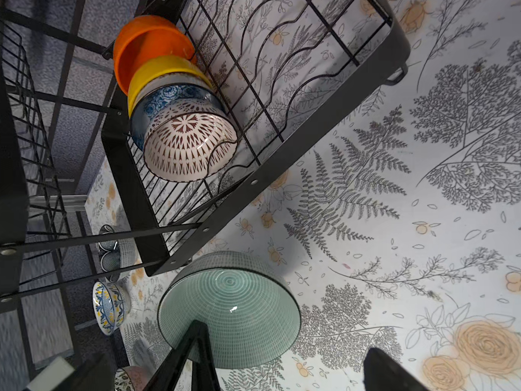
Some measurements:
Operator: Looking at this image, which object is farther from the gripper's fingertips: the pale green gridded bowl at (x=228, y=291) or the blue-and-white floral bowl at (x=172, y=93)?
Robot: blue-and-white floral bowl
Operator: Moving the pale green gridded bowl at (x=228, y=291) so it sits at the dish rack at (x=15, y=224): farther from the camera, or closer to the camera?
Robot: closer
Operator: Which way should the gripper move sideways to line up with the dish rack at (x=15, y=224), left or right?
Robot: left
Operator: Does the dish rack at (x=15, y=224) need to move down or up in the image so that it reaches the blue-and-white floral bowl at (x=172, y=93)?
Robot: up
